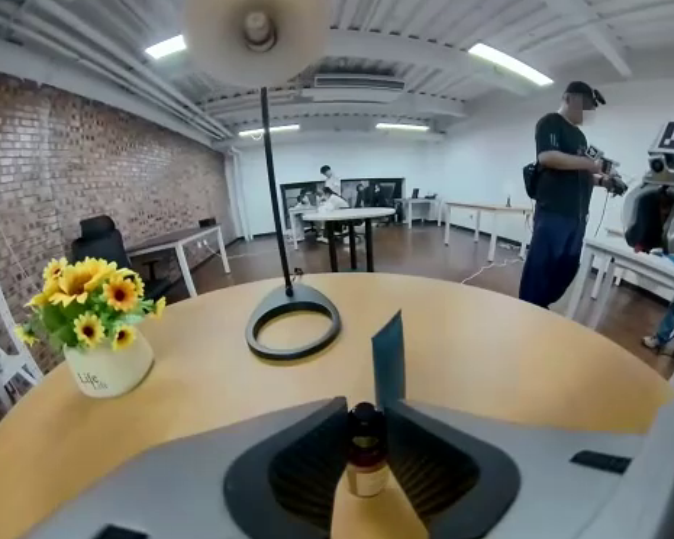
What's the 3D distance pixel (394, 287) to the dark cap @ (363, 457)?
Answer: 37 centimetres
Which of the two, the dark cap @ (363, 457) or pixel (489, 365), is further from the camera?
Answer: pixel (489, 365)
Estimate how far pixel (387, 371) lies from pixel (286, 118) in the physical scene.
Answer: 613 centimetres
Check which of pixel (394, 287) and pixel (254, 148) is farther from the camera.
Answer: pixel (254, 148)
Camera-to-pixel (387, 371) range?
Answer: 13 centimetres
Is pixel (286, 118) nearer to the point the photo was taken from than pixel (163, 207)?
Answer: nope
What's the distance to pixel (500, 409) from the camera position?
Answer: 15 centimetres
